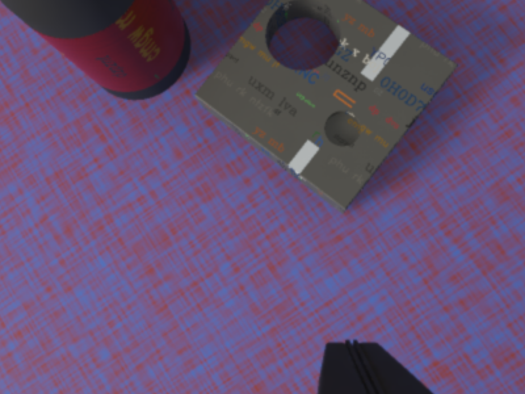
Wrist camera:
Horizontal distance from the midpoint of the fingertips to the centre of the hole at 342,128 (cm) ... 8.1
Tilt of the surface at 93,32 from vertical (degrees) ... 1
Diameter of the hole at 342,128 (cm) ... 1.6
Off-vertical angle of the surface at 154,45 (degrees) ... 0
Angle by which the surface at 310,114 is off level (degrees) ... 0
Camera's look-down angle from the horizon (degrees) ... 82
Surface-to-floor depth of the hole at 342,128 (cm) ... 0.4
